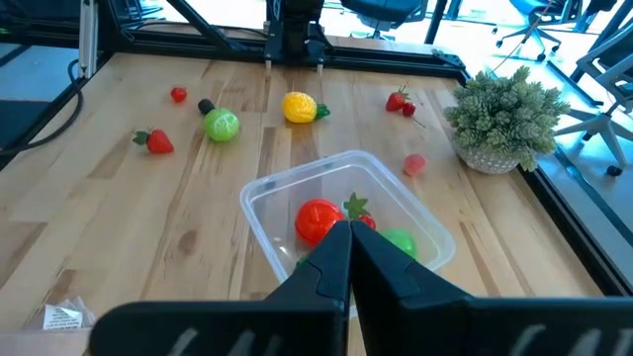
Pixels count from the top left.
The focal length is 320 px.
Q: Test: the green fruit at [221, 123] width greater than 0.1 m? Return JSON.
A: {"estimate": false}
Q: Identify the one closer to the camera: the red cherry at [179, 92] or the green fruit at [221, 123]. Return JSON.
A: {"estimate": "green fruit"}
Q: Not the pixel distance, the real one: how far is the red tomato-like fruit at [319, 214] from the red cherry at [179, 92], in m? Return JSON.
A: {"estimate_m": 0.358}
